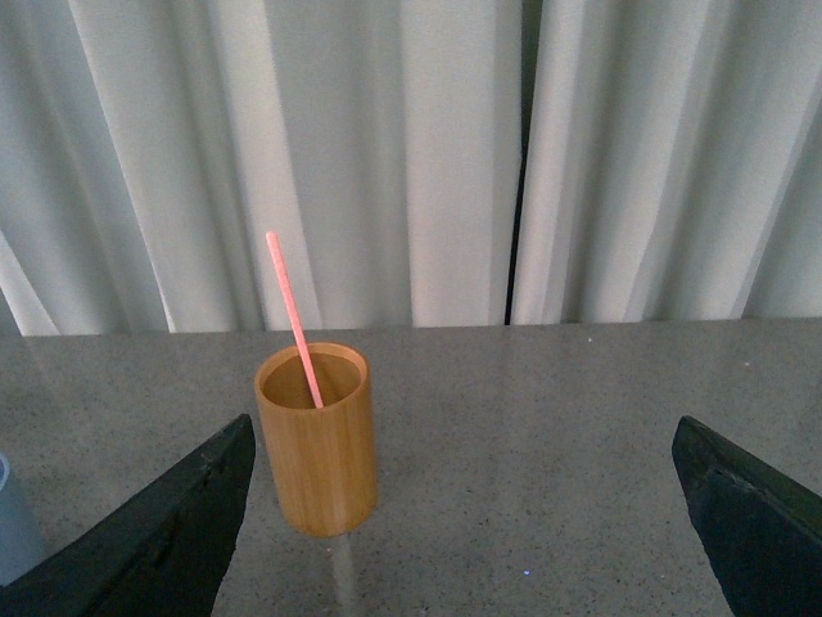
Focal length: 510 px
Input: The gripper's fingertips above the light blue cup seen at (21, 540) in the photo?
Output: yes
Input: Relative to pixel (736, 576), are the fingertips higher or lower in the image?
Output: higher
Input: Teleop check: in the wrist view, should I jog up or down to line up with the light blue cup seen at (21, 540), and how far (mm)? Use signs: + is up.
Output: -229
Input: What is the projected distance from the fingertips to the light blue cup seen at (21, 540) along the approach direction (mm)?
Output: 140
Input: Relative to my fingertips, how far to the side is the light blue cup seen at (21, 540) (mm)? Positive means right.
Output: -268
